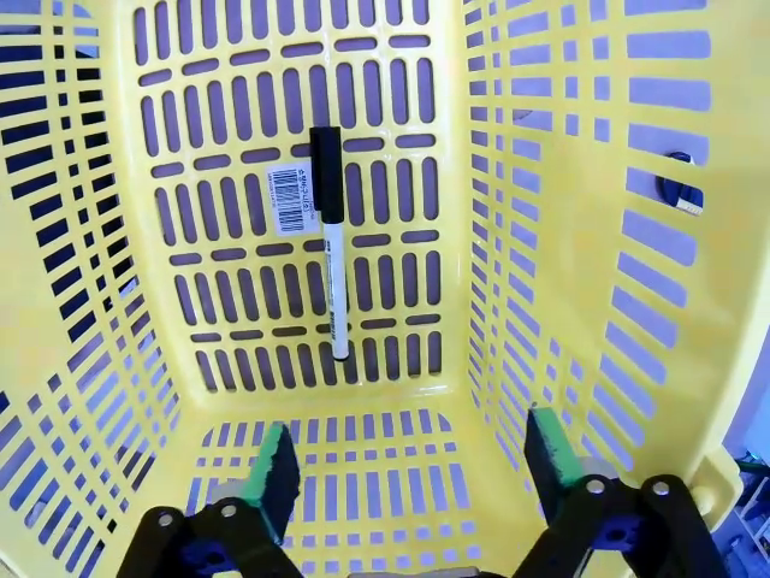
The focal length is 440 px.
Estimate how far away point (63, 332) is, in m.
0.161
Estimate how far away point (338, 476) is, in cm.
23.8
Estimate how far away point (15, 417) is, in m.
0.126
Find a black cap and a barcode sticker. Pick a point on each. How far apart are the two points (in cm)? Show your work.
Black cap: at (327, 176), depth ≈ 21.4 cm
Barcode sticker: at (289, 200), depth ≈ 22.9 cm
Difference in the image plane ≈ 2.5 cm
Depth difference = 22.9 - 21.4 = 1.5 cm
Total distance = √(difference in the image plane² + depth difference²) = √(2.5² + 1.5²) = 2.9 cm
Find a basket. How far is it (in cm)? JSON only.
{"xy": [72, 241], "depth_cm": 16.9}
